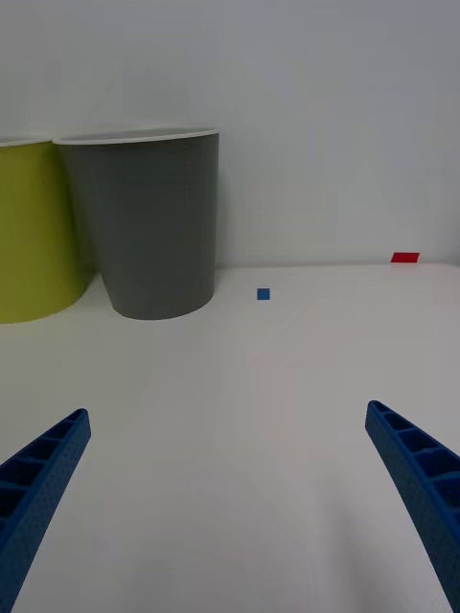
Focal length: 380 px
light green bin pixel: <33, 229>
estimated 3D distance, pixel <315, 598> to pixel <59, 591>: 16.5cm.
range to pixel <139, 583>: 24.2cm.
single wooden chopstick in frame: NO.
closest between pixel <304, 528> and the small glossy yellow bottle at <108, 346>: Not in the image.
